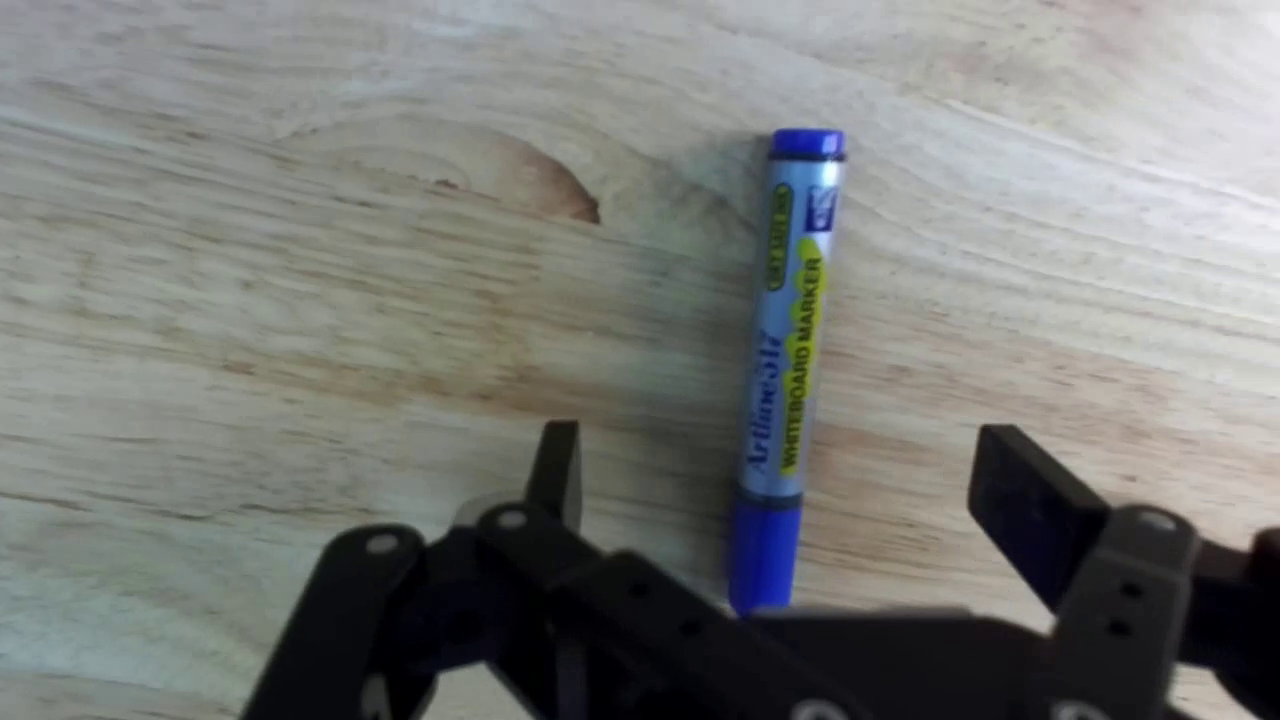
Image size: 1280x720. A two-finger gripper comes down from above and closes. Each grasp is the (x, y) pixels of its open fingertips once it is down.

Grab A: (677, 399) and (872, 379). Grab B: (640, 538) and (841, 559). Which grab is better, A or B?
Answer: A

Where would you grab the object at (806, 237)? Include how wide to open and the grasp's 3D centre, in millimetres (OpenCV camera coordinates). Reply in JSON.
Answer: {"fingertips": [[702, 380], [851, 383]], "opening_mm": 40, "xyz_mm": [35, 5, 194]}

